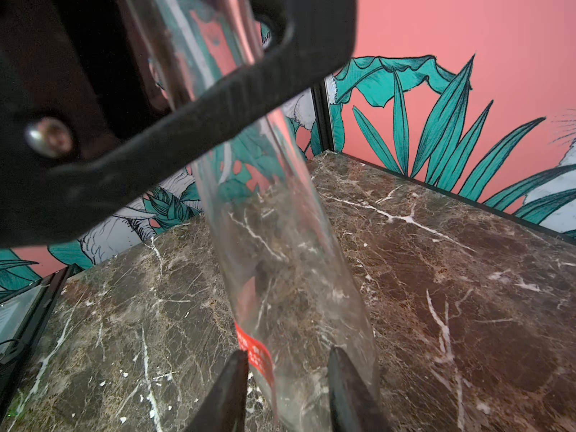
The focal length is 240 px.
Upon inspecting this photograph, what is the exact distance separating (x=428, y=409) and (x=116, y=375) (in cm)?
36.1

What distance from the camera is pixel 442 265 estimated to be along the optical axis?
1.029ft

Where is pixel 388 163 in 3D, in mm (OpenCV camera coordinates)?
(231, -113, 566)

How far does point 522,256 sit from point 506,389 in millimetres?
161

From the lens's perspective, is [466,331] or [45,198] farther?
[466,331]

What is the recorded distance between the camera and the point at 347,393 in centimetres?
6.9

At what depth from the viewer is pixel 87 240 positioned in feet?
1.825

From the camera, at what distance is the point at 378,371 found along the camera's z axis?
239 mm

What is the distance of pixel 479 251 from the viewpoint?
31.5cm

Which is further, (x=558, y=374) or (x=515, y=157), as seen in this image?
(x=515, y=157)

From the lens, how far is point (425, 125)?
17.57 inches

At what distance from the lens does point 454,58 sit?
14.33 inches

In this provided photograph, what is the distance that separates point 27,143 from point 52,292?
653 mm

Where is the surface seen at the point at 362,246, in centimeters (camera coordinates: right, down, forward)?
(11.5, 4.5, 37.4)

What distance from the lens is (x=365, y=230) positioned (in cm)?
39.9

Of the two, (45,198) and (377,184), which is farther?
(377,184)

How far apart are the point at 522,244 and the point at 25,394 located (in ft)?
2.233
